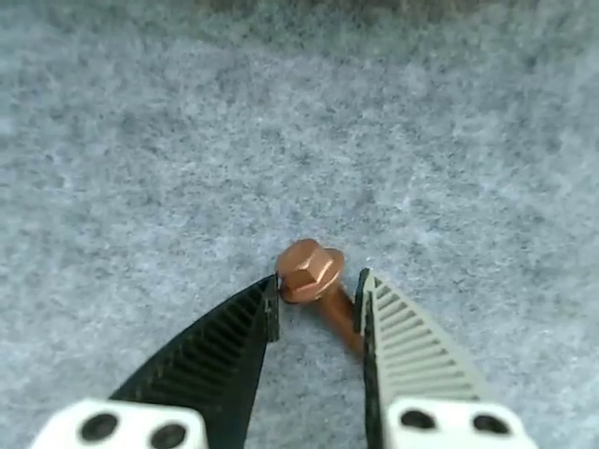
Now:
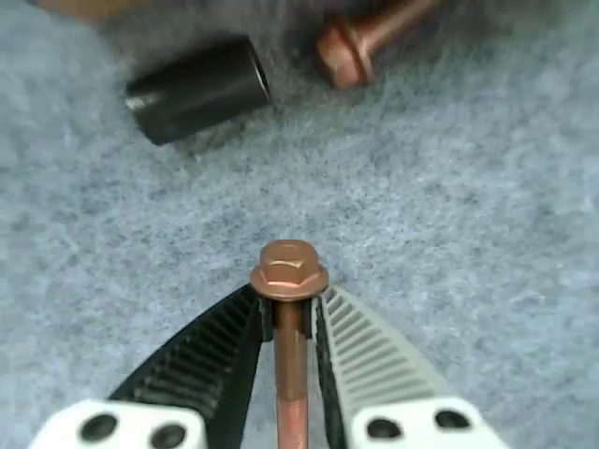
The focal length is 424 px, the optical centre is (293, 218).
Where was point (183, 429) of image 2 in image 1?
on the gripper
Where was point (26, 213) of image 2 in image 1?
out of view
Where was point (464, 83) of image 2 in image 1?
[332, 44]
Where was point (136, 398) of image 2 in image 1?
on the gripper
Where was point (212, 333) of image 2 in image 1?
on the gripper
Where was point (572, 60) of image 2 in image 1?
[441, 64]
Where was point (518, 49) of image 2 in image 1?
[395, 30]
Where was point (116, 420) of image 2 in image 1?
on the gripper
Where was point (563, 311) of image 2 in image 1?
hidden
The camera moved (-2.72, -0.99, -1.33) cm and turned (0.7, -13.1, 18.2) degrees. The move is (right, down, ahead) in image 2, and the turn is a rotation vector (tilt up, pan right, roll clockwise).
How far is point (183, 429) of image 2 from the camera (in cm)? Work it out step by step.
Same point in image 1: it moves with the camera, so can't triangulate
Depth by eye: about 7.1 cm
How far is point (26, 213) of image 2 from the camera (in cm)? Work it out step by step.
Same point in image 1: out of view, so can't triangulate
Depth by eye: about 12.6 cm
